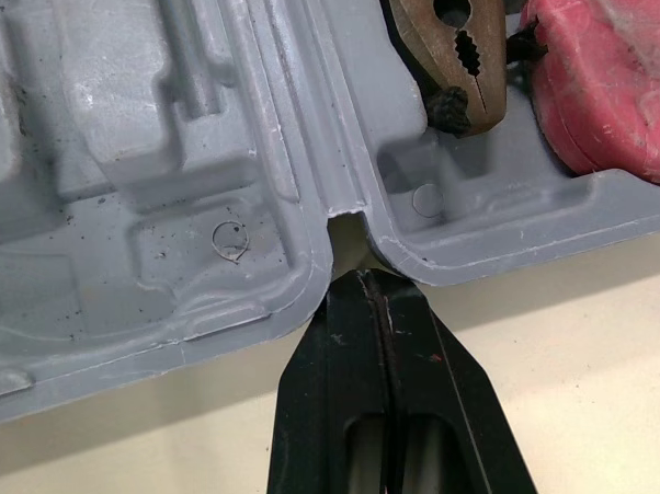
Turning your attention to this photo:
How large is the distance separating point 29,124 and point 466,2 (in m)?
0.098

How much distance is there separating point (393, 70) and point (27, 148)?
0.254 ft

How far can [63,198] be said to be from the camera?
0.096 meters

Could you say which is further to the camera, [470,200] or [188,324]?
[470,200]

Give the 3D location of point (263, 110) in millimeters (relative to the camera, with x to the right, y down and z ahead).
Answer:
(-13, -27, 85)

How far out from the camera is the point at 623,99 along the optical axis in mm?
94

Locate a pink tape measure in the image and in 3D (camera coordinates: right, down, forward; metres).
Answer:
(601, 75), at (0.060, -0.038, 0.095)

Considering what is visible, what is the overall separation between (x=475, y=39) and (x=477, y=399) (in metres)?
0.077

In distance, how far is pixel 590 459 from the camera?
0.106 meters

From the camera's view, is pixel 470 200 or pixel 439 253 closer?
pixel 439 253

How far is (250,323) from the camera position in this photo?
79 mm

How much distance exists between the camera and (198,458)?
9.5cm

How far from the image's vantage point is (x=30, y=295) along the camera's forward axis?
93mm

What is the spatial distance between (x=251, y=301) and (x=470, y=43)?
0.242ft

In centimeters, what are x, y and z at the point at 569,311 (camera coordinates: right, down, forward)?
(6.0, 1.6, 10.7)

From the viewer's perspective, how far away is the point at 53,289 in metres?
0.094

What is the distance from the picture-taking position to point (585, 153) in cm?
10.0
